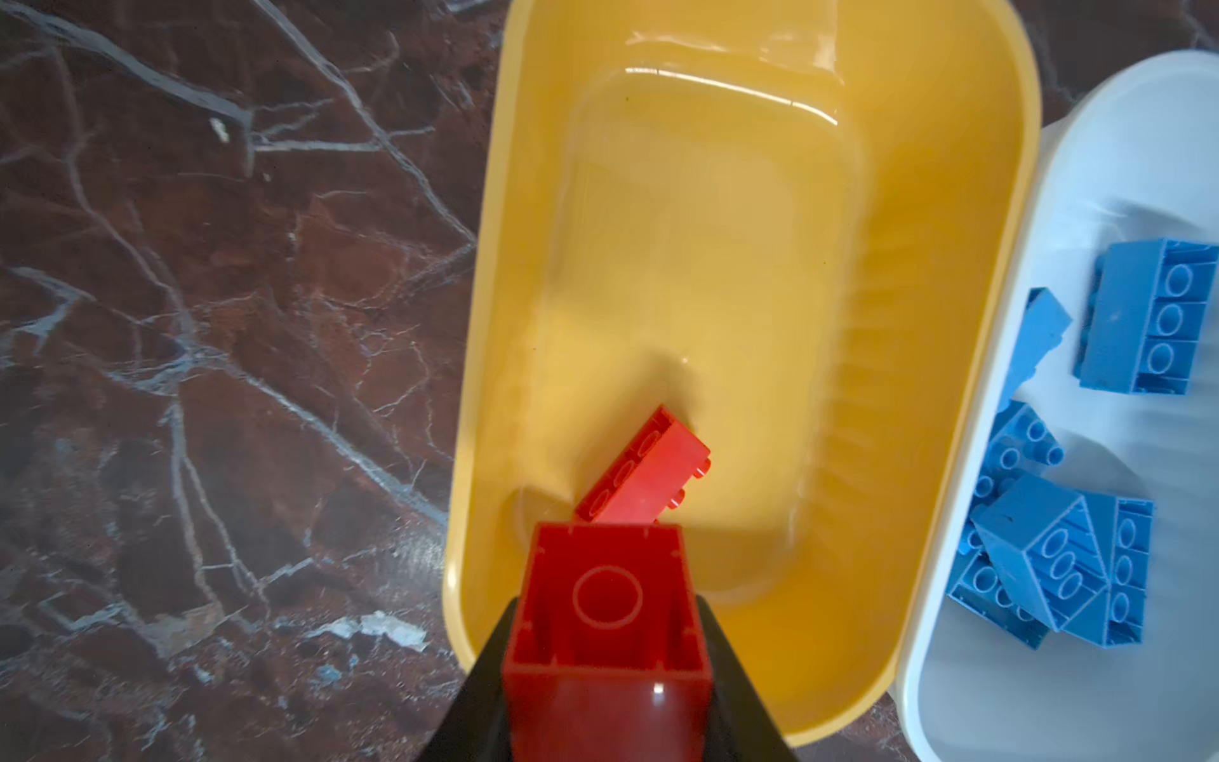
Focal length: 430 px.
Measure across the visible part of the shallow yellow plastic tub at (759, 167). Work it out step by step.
Real size ≈ 16.1 cm
Edge pixels: (471, 316), (973, 381)
Apparent size = √((973 − 471)² + (381 − 316)²) = 506 px
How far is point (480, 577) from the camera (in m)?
0.151
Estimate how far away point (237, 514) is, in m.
0.192
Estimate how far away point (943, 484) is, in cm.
14.3
